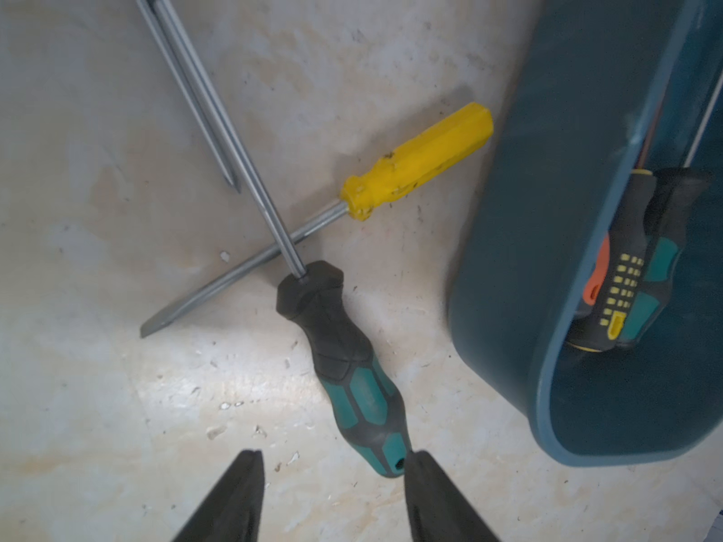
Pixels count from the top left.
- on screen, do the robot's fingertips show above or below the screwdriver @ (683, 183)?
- Below.
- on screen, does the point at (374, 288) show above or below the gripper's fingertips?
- Above.
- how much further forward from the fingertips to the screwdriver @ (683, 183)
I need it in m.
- 0.106 metres.
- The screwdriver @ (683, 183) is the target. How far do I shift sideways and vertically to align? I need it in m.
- Right: 0.192 metres, up: 0.061 metres.
